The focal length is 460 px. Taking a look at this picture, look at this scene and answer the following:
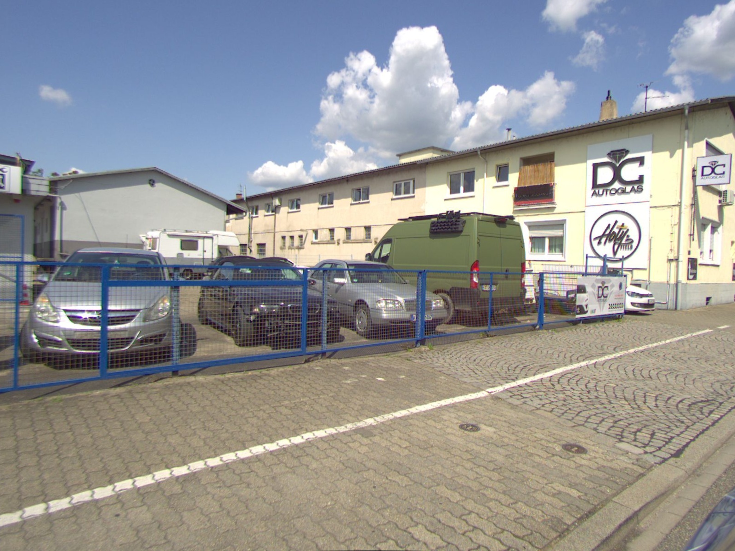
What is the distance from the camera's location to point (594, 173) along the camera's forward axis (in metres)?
19.1

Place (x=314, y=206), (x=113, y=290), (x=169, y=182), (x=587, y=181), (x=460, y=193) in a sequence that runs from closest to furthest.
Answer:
(x=113, y=290) → (x=587, y=181) → (x=460, y=193) → (x=169, y=182) → (x=314, y=206)

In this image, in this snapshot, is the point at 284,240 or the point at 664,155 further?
the point at 284,240

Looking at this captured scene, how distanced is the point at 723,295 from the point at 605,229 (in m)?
5.97

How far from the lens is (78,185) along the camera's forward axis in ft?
94.9

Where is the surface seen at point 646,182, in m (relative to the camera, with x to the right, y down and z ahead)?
(10.85, -3.51, 17.59)

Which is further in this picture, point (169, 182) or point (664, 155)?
point (169, 182)

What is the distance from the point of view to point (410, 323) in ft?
25.3

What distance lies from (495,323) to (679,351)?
12.4 ft

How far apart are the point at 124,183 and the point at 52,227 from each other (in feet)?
21.4

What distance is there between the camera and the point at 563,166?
20118 mm

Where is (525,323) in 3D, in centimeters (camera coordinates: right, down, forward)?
(392, 113, 1125)

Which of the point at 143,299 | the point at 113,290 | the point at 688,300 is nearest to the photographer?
the point at 113,290

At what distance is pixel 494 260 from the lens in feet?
34.3

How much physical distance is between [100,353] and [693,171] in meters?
19.2

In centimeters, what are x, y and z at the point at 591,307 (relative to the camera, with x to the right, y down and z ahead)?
(580, 80, 1173)

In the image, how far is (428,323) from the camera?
7.81 meters

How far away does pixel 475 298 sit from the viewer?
8583 millimetres

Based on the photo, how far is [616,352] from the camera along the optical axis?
769 cm

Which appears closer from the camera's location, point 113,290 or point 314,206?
point 113,290

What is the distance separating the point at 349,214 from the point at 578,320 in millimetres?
22007

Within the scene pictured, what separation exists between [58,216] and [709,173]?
3357 cm

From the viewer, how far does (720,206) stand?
61.5ft
